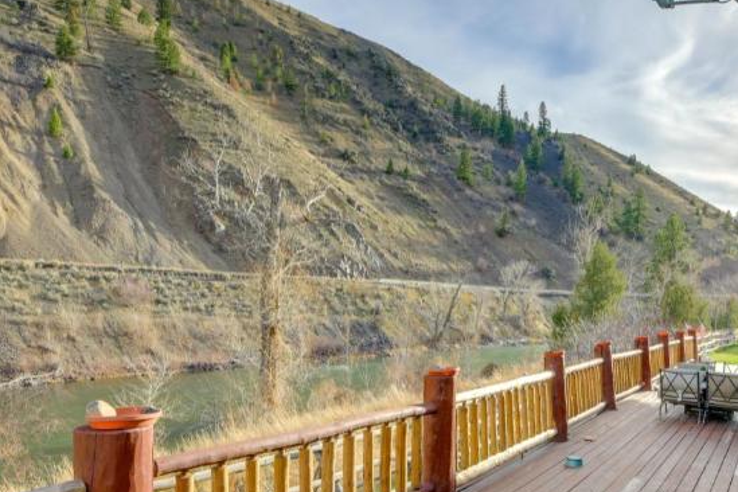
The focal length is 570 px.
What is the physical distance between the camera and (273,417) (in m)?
12.2

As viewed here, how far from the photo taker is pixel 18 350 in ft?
64.9

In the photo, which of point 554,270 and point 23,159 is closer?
point 23,159

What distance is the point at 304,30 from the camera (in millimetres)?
81428

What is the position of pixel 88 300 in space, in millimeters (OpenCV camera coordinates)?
(-10519, 2303, 23433)

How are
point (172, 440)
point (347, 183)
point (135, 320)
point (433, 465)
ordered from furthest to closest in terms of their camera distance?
point (347, 183)
point (135, 320)
point (172, 440)
point (433, 465)

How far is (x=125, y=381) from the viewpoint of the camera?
67.2 ft

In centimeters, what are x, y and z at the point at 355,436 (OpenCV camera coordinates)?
(-7, 119, 343)

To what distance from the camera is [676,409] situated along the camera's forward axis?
7.49 m

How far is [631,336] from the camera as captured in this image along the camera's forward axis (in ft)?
60.8

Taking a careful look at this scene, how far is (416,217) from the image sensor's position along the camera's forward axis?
175 feet

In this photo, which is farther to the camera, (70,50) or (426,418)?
(70,50)

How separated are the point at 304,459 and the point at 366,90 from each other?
74887 mm

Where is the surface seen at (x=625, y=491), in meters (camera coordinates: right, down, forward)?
(2.09, 1.99, 4.13)

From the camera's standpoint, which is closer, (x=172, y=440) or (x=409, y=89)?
(x=172, y=440)

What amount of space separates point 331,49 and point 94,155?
48141 mm

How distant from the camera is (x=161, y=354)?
2193cm

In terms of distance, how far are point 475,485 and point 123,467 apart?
3.16 meters

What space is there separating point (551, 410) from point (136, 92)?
45.5m

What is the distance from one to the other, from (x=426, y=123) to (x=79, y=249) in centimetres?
5156

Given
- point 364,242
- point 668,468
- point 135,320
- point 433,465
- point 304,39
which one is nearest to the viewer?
point 433,465

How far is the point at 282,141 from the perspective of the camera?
47.7 meters

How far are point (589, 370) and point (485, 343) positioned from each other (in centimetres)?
2287
